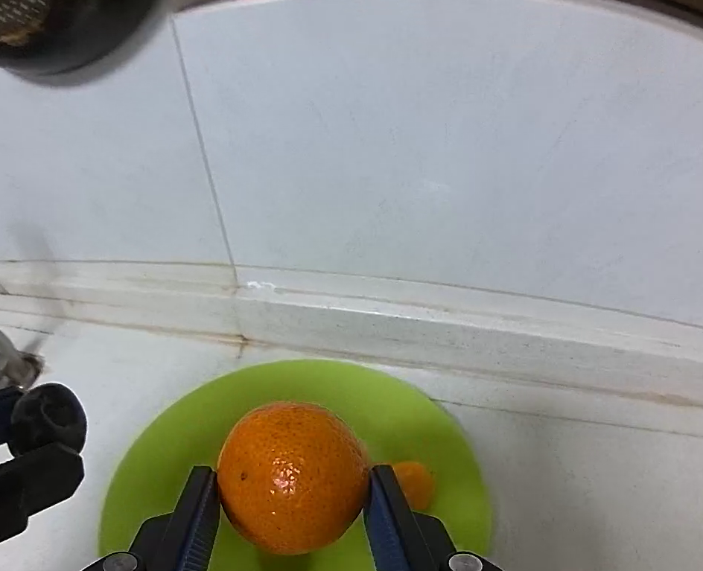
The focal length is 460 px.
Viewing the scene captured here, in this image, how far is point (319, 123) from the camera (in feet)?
0.82

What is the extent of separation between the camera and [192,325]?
14.23 inches

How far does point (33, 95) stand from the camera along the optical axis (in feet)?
0.87

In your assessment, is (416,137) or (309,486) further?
(416,137)

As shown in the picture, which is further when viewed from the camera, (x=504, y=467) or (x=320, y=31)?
(x=504, y=467)

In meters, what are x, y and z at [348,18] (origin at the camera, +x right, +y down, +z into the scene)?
(0.003, -0.139, 0.210)

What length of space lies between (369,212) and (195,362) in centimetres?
17.9

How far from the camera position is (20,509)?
0.09 m

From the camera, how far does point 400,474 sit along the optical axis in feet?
0.72

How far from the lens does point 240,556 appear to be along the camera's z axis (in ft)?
0.69

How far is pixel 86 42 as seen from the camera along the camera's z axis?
0.710 ft

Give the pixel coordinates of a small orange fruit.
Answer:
(413, 481)

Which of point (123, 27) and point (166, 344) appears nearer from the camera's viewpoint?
point (123, 27)

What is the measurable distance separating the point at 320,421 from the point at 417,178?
18.3 cm

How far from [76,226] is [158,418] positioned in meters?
0.19

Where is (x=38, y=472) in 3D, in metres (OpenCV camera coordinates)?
(-0.083, 0.048, 0.093)

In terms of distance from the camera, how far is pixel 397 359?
1.075ft

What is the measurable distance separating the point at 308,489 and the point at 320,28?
0.22m
